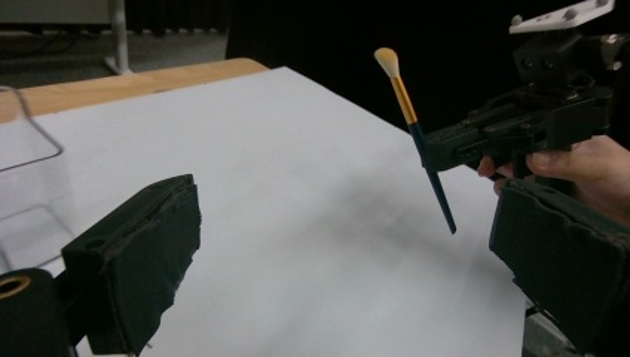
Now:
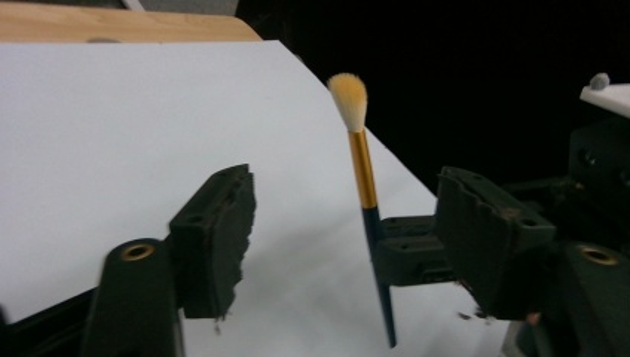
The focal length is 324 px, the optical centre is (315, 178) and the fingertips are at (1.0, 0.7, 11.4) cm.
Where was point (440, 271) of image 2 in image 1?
[468, 148]
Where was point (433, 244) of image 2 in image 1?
[459, 134]
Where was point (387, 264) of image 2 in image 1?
[433, 157]
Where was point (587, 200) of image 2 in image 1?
[538, 88]
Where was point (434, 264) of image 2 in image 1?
[463, 145]
